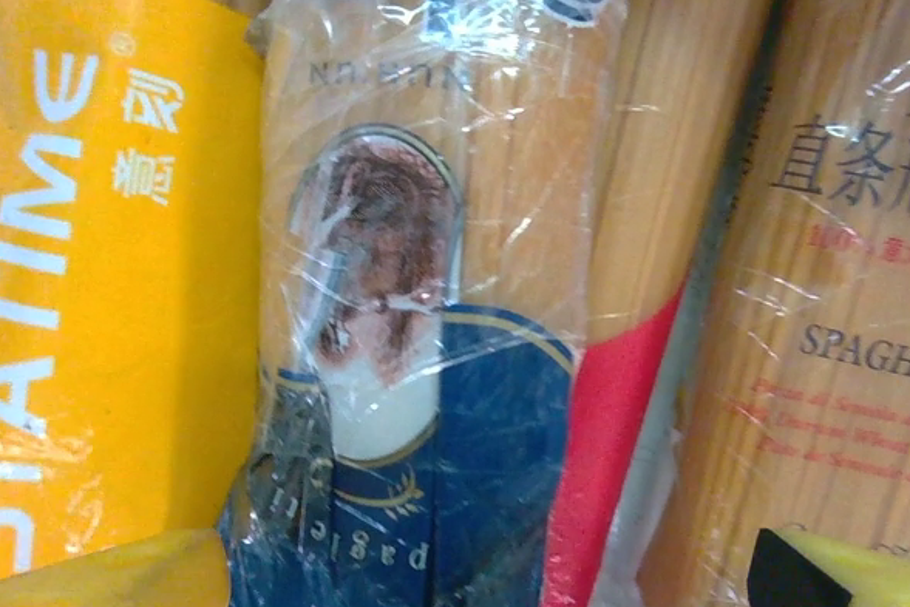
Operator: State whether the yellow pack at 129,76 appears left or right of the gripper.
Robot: Left
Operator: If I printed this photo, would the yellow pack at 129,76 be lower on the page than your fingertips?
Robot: No
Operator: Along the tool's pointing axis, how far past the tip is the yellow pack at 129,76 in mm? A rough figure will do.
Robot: 44 mm
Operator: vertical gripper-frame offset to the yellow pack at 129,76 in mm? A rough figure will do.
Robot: 66 mm up
